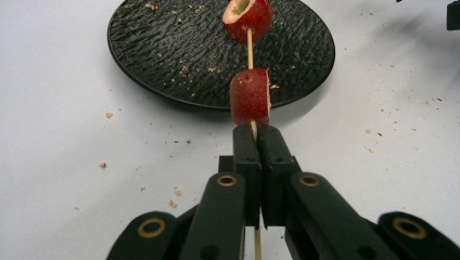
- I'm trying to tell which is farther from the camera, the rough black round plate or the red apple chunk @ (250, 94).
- the rough black round plate
